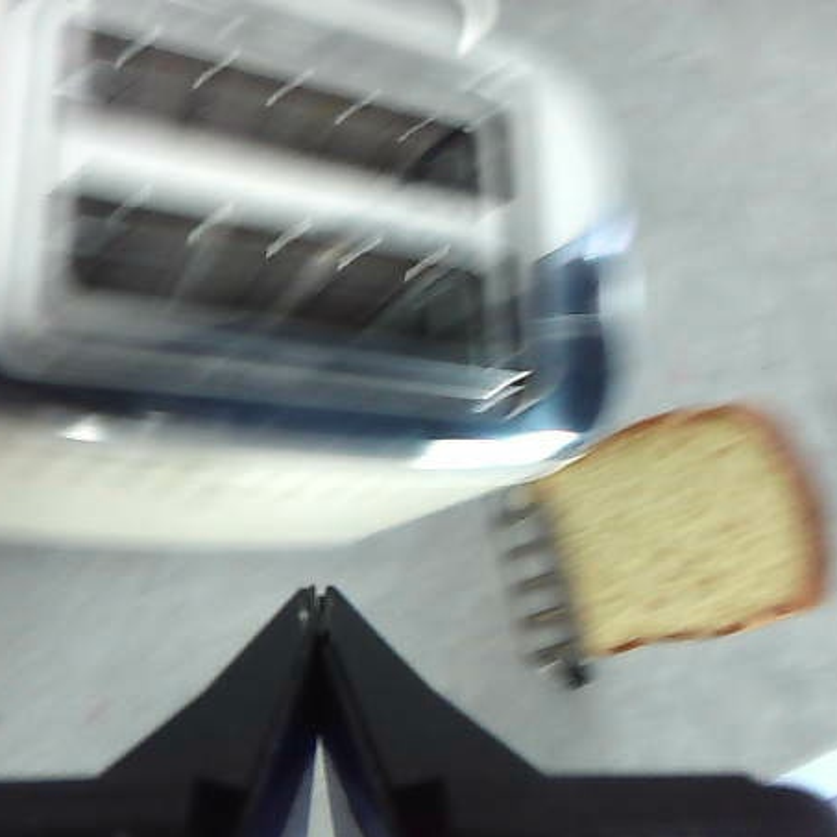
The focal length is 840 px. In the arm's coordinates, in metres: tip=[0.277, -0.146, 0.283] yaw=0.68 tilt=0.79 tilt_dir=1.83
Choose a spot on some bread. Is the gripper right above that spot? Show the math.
Bread: at (682, 527)
Going straight down, the gripper lands at: (86, 701)
Gap right in the picture ≈ 0.264 m
Gap up in the picture ≈ 0.081 m
Picture right, in the arm's axes = (cos(yaw), sin(yaw)) = (cos(0.68), sin(0.68)) = (0.778, 0.629)
Picture up, in the arm's axes = (-sin(yaw), cos(yaw)) = (-0.629, 0.778)
Move = gap right × picture right + gap up × picture up = 0.264 × (0.778, 0.629) + 0.081 × (-0.629, 0.778) = (0.154, 0.229) m
Goal = tip + move = (0.277, -0.146) + (0.154, 0.229) = (0.431, 0.083) m
Distance to move = √(0.154² + 0.229²) = 0.276 m
Lined up (within 0.02 m)? 0.276 ≥ 0.02, so no
